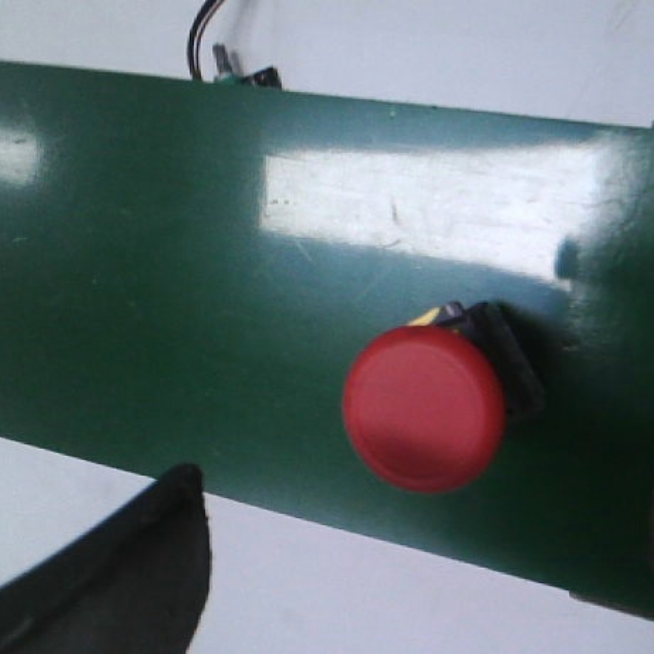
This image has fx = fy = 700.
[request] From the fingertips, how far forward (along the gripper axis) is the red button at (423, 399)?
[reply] Roughly 4.7 cm.
